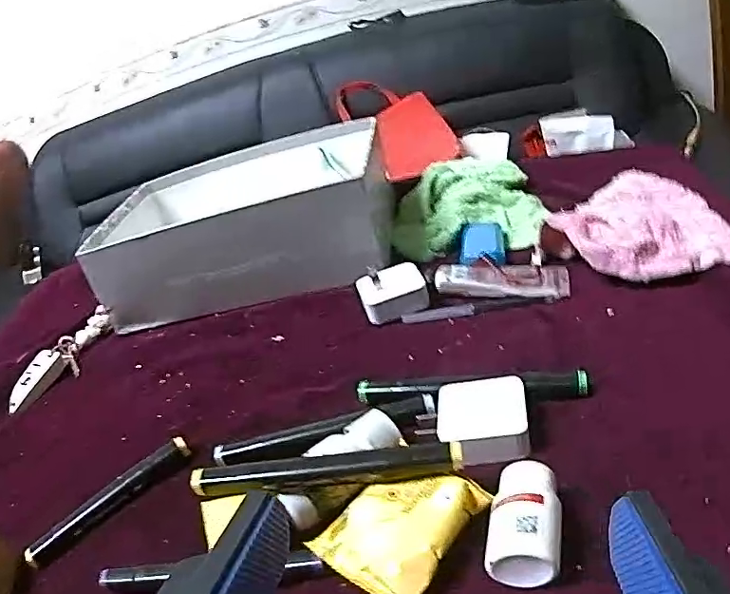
Along the viewing direction, how far away is the spot at x=219, y=67? I need it in cm. Format: JSON
=> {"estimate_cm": 163.2}
distance from the markers near x=324, y=472 to the yellow packet near x=400, y=534? I need it in cm. Format: JSON
=> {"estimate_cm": 5.0}
I need to know: is the spot at x=292, y=292 nearer the camera than the yellow packet near x=400, y=534 is? Format: JSON
=> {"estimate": false}
What's the camera depth reading for the markers near x=324, y=472? I need it in cm. Format: JSON
=> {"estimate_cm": 28.7}
Any idea how far the spot at x=611, y=450 is from the spot at x=223, y=64? I need it in cm. Format: JSON
=> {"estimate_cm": 164.8}
